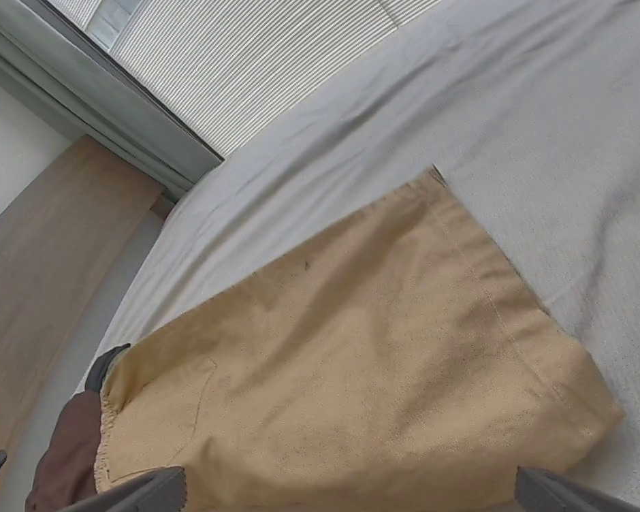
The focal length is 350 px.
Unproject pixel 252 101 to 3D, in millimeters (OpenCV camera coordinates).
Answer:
(-247, -555, 1228)

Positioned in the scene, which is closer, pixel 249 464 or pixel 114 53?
pixel 249 464

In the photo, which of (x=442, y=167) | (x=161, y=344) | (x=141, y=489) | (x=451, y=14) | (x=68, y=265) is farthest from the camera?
(x=68, y=265)

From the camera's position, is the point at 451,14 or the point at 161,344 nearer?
the point at 161,344

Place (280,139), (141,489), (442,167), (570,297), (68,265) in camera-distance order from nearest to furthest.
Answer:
1. (141,489)
2. (570,297)
3. (442,167)
4. (280,139)
5. (68,265)

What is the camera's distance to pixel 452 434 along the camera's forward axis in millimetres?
122

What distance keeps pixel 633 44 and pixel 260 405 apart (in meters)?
0.428

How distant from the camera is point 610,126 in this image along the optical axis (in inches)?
7.50

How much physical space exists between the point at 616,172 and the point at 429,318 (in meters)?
0.146

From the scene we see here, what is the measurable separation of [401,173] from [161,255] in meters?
0.843

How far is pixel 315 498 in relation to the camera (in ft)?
0.478

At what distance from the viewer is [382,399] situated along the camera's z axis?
160 millimetres

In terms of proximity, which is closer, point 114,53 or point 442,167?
point 442,167

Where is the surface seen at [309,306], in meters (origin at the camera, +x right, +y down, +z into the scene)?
(-0.009, 0.040, 0.277)

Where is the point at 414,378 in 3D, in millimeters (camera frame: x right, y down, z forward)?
(46, 59, 160)

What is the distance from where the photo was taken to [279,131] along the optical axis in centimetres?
92.5

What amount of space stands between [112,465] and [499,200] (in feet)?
1.362

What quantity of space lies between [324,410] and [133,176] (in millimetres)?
1415

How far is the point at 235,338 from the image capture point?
326 millimetres

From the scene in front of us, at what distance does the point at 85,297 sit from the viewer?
0.989m

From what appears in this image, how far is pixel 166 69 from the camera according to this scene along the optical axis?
3.842 feet

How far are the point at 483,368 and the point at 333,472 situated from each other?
83 mm

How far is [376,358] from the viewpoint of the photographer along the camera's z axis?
7.56 inches
